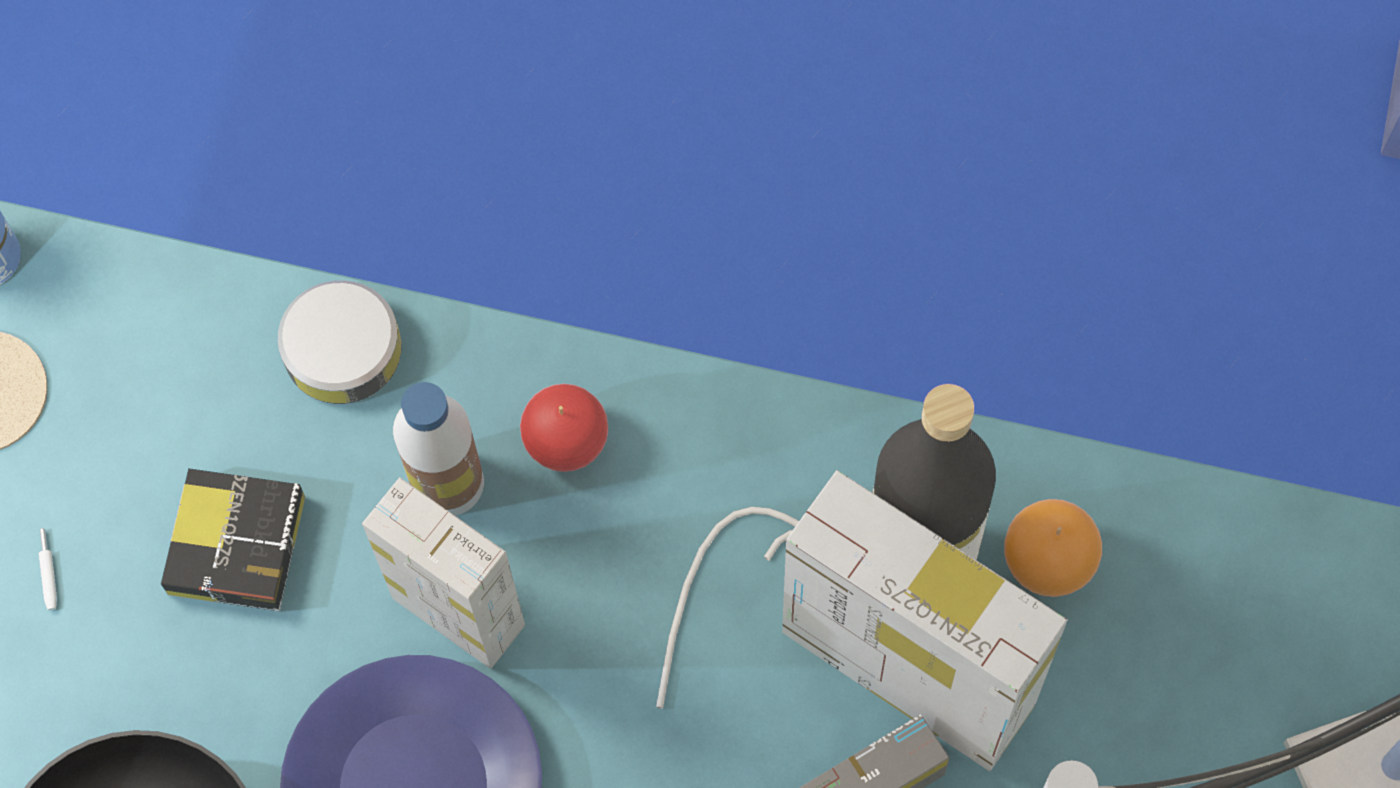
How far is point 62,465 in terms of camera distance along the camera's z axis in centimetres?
192.6

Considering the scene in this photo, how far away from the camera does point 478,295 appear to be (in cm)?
283.0

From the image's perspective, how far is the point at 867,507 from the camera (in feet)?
5.543

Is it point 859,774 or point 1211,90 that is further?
point 1211,90

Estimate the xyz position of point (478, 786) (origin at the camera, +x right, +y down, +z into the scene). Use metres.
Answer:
(-0.150, 0.265, 1.832)

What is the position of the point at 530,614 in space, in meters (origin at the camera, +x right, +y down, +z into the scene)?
(-0.118, 0.153, 1.880)

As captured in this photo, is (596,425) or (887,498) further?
(596,425)

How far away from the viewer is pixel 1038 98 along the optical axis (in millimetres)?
2905

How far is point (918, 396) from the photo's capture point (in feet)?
9.124

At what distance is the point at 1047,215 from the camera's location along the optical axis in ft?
9.364

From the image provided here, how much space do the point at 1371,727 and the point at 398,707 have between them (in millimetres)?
648

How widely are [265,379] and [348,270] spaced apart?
2.969ft

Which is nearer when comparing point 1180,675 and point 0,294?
point 1180,675

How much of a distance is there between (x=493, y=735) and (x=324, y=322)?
12.66 inches

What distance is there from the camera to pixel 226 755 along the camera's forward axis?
6.058 ft

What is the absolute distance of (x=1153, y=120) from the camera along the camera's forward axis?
289.3cm

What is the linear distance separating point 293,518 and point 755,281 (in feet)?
3.367

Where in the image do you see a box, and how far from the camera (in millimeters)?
(445,572), 1721 millimeters
